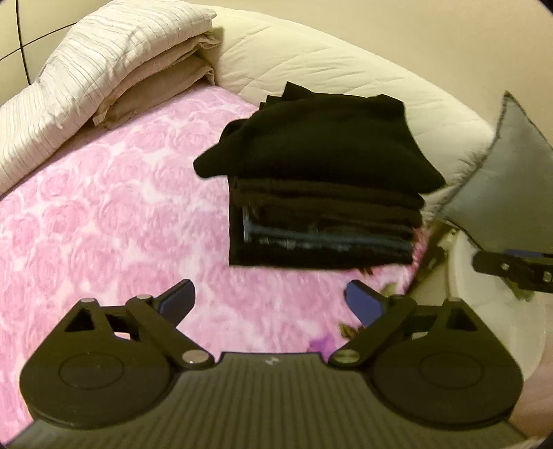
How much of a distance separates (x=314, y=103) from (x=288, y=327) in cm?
36.9

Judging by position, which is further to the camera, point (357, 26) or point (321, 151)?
point (357, 26)

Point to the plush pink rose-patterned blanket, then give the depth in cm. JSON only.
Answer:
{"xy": [114, 214], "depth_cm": 45.9}

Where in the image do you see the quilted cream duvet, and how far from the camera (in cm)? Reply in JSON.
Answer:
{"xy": [332, 66], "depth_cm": 56.7}

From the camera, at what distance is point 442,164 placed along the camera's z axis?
49.5 cm

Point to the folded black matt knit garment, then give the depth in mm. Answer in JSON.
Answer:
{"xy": [321, 138], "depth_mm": 346}

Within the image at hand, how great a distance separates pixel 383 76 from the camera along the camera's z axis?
51.5cm

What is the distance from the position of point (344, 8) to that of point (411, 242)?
0.71 meters

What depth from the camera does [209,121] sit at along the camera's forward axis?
26.80 inches

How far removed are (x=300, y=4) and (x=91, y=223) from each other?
0.90 meters

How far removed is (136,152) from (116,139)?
0.10m

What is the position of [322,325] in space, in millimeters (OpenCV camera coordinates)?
(79, 161, 379)

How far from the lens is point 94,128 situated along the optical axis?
1.950ft

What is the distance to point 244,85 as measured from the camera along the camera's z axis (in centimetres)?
74.1

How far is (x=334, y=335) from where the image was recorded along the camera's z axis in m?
0.37

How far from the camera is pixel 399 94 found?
50.1cm

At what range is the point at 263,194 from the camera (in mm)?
348

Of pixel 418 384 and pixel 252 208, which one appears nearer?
pixel 418 384

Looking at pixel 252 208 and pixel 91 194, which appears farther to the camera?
pixel 91 194

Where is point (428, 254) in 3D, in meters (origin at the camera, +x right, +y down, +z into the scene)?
(0.457, 0.091, 0.651)
